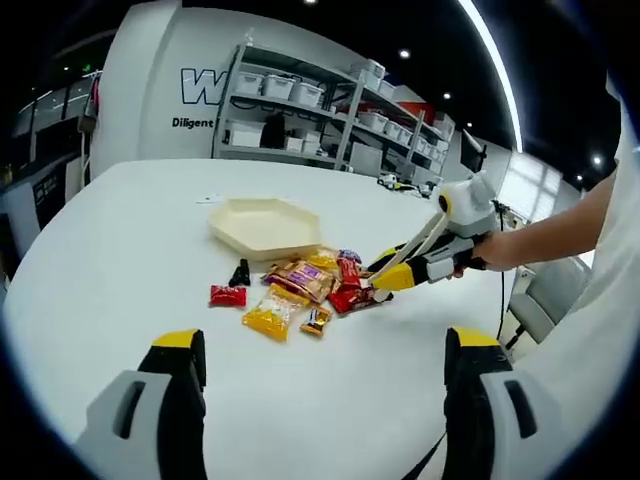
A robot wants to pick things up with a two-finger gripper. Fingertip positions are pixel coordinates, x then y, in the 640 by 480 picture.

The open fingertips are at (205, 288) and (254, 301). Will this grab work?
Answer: Yes

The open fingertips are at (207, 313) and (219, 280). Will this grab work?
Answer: Yes

